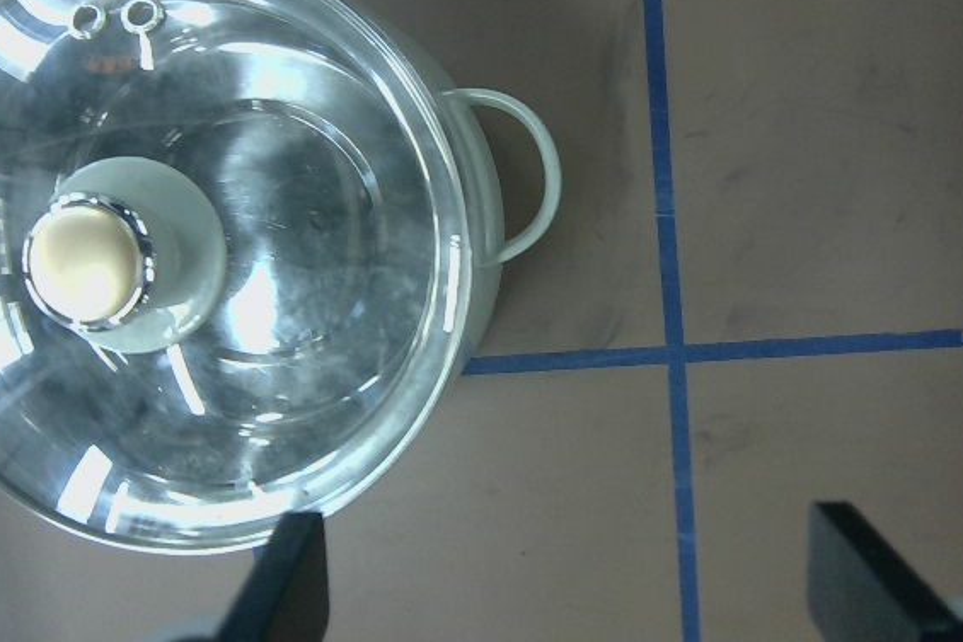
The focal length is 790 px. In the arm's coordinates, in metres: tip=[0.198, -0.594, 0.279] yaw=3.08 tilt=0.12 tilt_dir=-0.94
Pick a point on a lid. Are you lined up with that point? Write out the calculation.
Lid: pixel (212, 251)
Spot straight below the gripper: (564, 337)
Gap right in the image: about -0.121 m
Gap up in the image: about 0.055 m
Image right, in the arm's axes = (cos(yaw), sin(yaw)) = (cos(3.08), sin(3.08)) = (-0.998, 0.062)
Image up, in the arm's axes = (-sin(yaw), cos(yaw)) = (-0.062, -0.998)
Move = gap right * image right + gap up * image up = -0.121 * (-0.998, 0.062) + 0.055 * (-0.062, -0.998) = (0.117, -0.062) m
New position = tip + move = (0.198, -0.594) + (0.117, -0.062) = (0.315, -0.656) m
Length of the move = sqrt(0.117^2 + (-0.062)^2) = 0.132 m
Lined up (within 0.02 m)? 0.132 >= 0.02, so no
